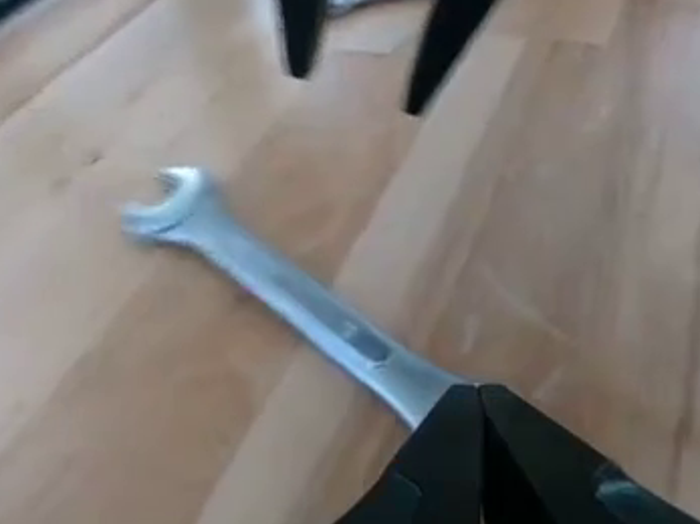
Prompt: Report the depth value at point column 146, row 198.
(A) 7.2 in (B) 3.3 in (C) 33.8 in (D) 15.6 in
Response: (A)

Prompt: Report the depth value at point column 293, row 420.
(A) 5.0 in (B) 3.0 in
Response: (A)

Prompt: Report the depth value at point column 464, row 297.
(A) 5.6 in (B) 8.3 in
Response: (A)

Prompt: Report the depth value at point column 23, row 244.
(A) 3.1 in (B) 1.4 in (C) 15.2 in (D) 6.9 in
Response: (D)

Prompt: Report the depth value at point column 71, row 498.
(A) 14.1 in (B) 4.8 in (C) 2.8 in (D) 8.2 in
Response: (B)

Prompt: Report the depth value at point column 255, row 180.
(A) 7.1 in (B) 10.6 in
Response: (A)

